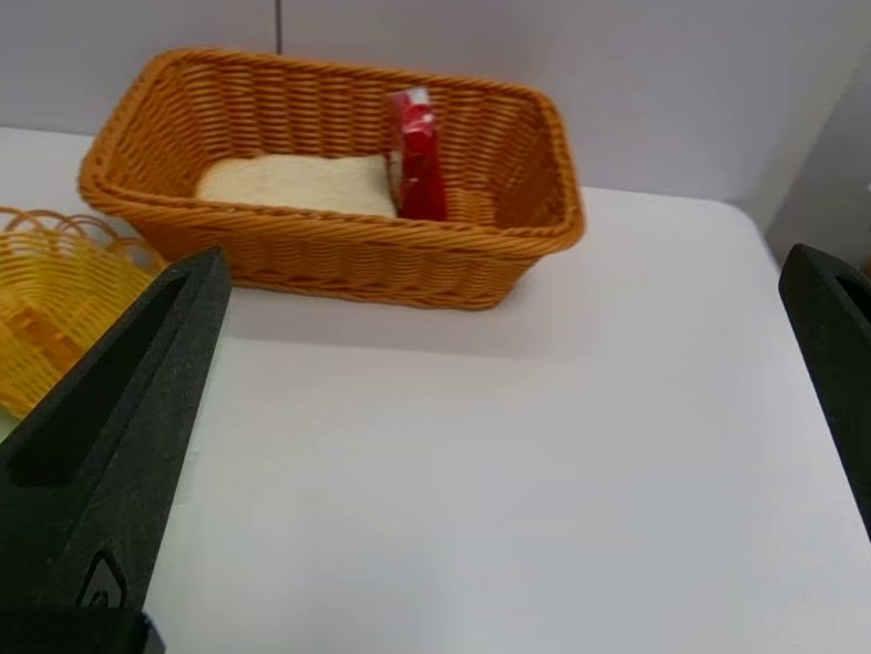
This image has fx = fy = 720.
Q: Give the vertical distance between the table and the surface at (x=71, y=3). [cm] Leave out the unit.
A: 11.0
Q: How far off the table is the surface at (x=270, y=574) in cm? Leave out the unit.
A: 0.0
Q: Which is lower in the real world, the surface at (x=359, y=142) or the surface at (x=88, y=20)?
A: surface at (x=359, y=142)
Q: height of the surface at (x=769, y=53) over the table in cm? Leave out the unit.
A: 13.6
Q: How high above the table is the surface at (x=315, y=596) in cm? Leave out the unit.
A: 0.0
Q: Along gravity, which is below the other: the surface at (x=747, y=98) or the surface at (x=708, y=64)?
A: surface at (x=747, y=98)
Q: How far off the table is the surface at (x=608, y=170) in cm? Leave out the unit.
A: 2.2
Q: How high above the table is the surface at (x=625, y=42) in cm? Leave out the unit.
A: 13.1
